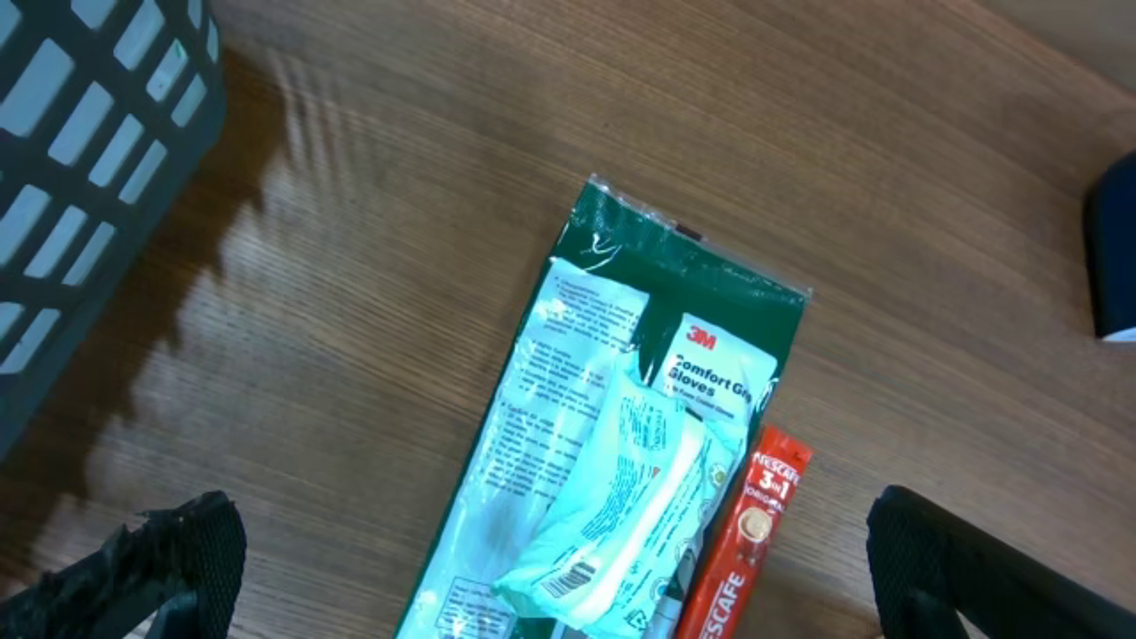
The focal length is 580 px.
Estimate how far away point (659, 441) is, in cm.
25.3
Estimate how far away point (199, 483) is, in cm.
25.8
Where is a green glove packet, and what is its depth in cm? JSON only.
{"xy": [620, 426], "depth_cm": 25.4}
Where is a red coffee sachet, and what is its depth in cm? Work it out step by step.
Location: (746, 544)
Opposite edges: (723, 532), (766, 551)
Size in pixels = √((766 − 723)² + (551 − 532)²) = 47 px
Physical size ≈ 2.5 cm
Depth = focal length × physical size / size in pixels = 580 × 2.5 / 47 = 30.9 cm
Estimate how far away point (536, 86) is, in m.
0.318
